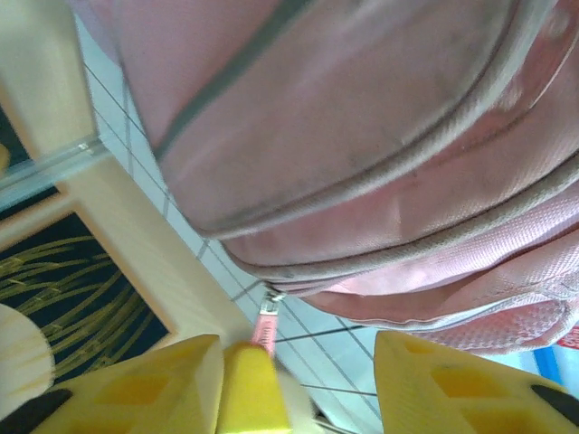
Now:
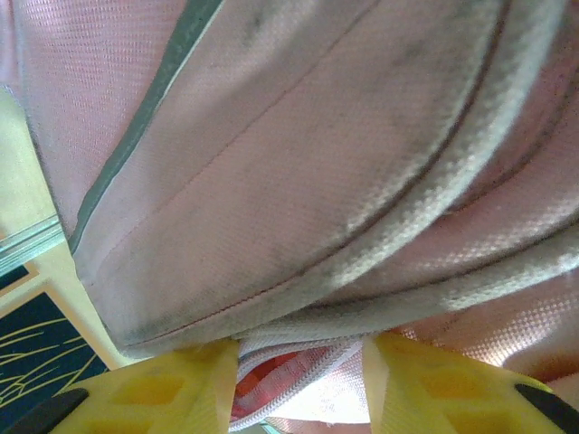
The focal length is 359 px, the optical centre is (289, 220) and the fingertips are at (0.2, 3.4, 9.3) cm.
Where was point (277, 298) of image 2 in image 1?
[351, 186]
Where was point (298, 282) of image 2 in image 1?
[366, 176]
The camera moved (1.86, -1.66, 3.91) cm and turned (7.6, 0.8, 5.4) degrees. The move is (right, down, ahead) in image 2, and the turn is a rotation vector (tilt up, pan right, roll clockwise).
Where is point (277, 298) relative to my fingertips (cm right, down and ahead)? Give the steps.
Same point in image 1: (351, 186)
Lens distortion: small
Without the rotation = (351, 186) rotated by (-7.6, -0.8, -5.4) degrees = (344, 228)
Parallax in y = 228 - 298 = -70 px
Pixels from centre = 228 - 220 = 8 px
Depth = (focal length * move down - pixels from centre * move ahead) / parallax = (359 * (-1.66) - 8 * 3.91) / (-70) = (-595.94 - 31.28) / (-70) = -627.22 / (-70) = 9.0 cm
Right of the camera = (x - centre x) * depth / focal length = (277 - 289) * 9.0 / 359 = -0.3 cm
Down from the camera = (y - centre y) * depth / focal length = (298 - 220) * 9.0 / 359 = 2.0 cm
Offset = (right, down, depth) - fingertips = (-0.3, 2.0, 9.0) - (0.2, 3.4, 9.3) = (-0.5, -1.4, -0.3) cm
If I closed now, would that point be between the fingertips? maybe
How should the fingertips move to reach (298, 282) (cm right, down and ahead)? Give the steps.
Same point in image 1: (366, 176)
Lens distortion: small
Without the rotation = (366, 176) rotated by (-7.6, -0.8, -5.4) degrees = (358, 217)
Parallax in y = 217 - 282 = -65 px
Pixels from centre = 217 - 220 = -3 px
Depth = (focal length * move down - pixels from centre * move ahead) / parallax = (359 * (-1.66) - (-3) * 3.91) / (-65) = (-595.94 - (-11.73)) / (-65) = -584.21 / (-65) = 9.0 cm
Right of the camera = (x - centre x) * depth / focal length = (298 - 289) * 9.0 / 359 = 0.2 cm
Down from the camera = (y - centre y) * depth / focal length = (282 - 220) * 9.0 / 359 = 1.6 cm
Offset = (right, down, depth) - fingertips = (0.2, 1.6, 9.0) - (0.2, 3.4, 9.3) = (0.0, -1.8, -0.3) cm
If I closed now, would that point be between the fingertips? no
